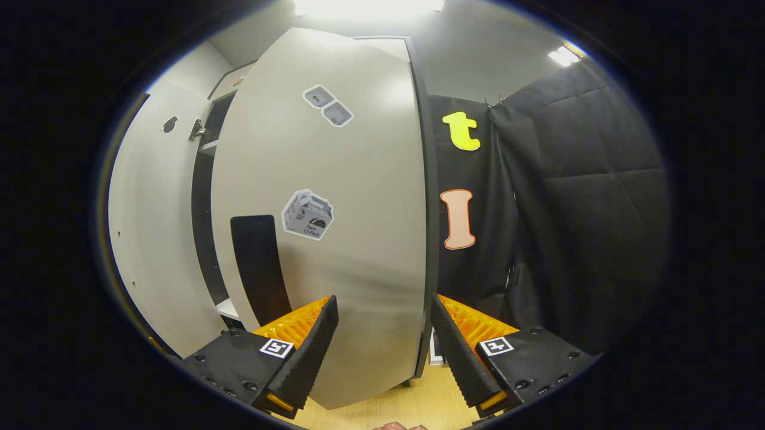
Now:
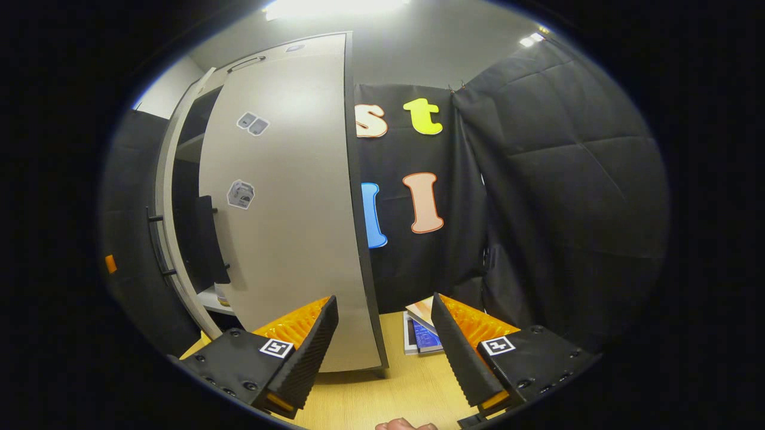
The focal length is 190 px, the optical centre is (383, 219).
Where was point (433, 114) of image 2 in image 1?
[471, 130]
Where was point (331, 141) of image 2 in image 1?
[413, 161]
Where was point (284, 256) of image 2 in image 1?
[352, 280]
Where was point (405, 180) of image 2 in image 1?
[442, 196]
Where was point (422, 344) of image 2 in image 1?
hidden
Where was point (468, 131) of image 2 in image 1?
[504, 149]
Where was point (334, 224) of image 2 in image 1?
[410, 249]
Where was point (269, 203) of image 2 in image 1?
[343, 223]
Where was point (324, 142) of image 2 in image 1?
[406, 161]
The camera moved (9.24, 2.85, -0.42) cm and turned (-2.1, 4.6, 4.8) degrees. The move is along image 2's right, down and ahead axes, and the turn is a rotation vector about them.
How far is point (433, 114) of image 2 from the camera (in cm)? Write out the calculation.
In image 1: (471, 130)
Lens distortion: too large to triangulate
Depth by eye ~ 89.9 cm
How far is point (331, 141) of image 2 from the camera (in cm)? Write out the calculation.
In image 1: (413, 161)
Lens distortion: too large to triangulate
Depth by eye ~ 25.9 cm
